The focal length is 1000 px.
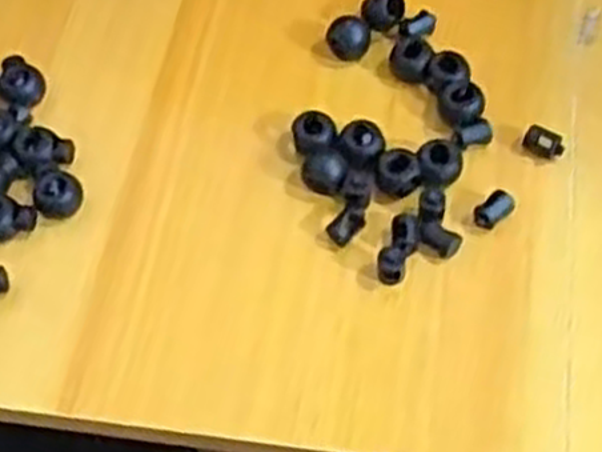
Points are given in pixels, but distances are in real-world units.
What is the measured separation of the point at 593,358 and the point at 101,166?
0.19 metres

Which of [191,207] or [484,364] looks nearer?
[484,364]

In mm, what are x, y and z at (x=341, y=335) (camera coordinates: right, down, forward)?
(14, 37, 344)

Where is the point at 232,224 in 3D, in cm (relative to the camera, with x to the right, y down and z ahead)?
(-2.5, 0.0, 37.1)

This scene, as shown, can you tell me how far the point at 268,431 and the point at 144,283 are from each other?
0.07m

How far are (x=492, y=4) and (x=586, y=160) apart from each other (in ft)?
0.28

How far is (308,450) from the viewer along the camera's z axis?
32.3 cm

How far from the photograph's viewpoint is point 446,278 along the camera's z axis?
35.1 cm

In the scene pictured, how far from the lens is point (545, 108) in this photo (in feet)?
1.26

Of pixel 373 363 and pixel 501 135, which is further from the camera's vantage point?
pixel 501 135

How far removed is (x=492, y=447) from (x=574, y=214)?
9.4 centimetres

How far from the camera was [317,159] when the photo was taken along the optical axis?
0.37 meters

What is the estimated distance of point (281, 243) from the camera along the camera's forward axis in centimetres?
36.5

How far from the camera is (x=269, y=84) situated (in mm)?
403

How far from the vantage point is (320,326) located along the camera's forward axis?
347 mm

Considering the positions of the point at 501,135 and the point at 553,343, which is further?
the point at 501,135

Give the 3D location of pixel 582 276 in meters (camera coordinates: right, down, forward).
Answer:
(0.098, 0.018, 0.349)

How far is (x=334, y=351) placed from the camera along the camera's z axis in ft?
1.12

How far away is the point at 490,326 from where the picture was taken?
0.34 meters

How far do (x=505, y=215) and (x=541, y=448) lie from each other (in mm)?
84

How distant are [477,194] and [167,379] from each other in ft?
0.42
